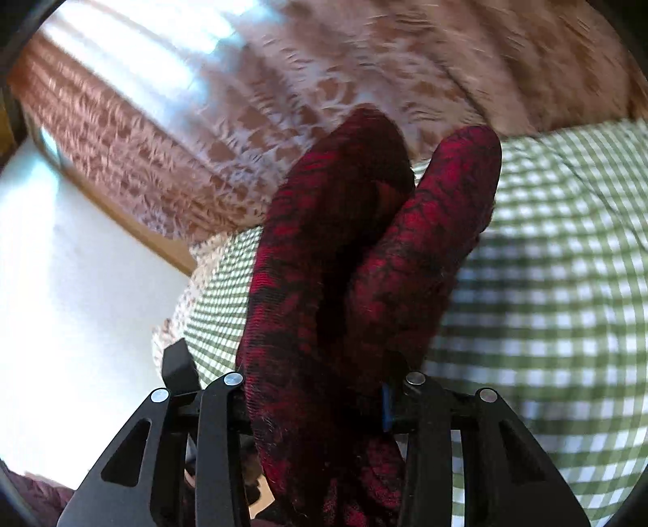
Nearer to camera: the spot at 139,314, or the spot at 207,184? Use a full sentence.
From the camera's viewpoint, the closer of the spot at 139,314 and the spot at 207,184 is the spot at 207,184.
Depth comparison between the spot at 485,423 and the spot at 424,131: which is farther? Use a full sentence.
Comparing how far the spot at 485,423 and the spot at 424,131 are from the camera, the farther is the spot at 424,131.
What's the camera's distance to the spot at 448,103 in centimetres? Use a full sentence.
The image puts the spot at 448,103 at a depth of 31.4 cm.
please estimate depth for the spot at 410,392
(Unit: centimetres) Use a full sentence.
The camera sees the spot at 410,392 at a depth of 7.0 cm.
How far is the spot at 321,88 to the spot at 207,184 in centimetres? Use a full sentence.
The segment joining the spot at 321,88 and the spot at 207,184 has a length of 44.3 cm.
